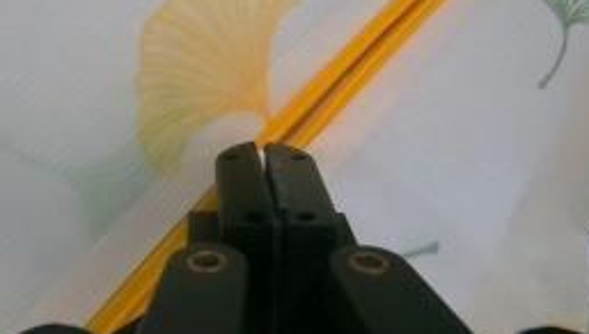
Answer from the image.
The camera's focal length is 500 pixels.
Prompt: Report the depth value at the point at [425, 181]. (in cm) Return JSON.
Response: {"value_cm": 13.7}

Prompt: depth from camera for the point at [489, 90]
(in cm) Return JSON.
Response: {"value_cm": 16.1}

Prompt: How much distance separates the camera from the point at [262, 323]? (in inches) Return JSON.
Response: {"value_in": 3.0}

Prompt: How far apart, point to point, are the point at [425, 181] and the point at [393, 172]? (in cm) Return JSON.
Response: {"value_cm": 1.0}

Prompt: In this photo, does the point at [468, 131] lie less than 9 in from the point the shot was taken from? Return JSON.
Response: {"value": true}

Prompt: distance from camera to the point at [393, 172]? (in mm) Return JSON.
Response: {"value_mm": 133}

